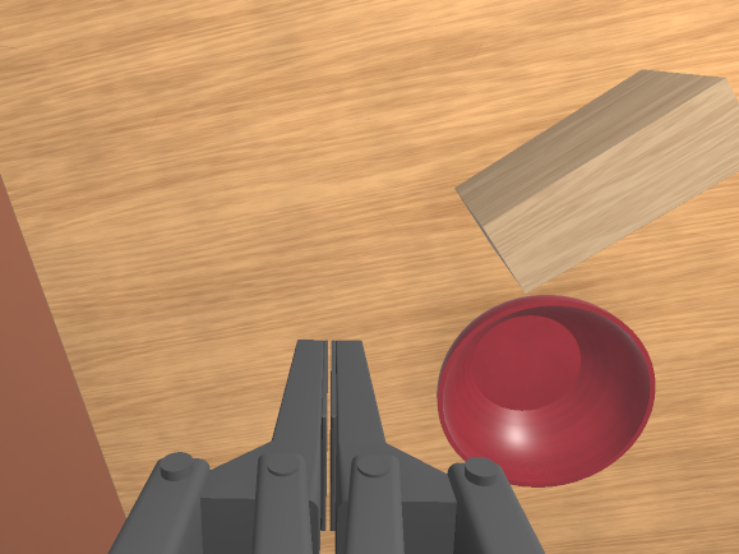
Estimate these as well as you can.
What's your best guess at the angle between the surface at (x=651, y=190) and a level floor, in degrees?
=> about 0°
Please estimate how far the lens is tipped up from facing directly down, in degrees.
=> about 22°
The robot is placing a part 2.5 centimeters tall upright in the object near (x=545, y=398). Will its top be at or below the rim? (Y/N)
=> Y
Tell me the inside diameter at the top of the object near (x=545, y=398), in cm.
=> about 16.0 centimeters
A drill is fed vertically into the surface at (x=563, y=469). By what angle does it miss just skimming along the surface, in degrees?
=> about 12°
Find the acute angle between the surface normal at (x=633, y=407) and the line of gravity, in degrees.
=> about 75°
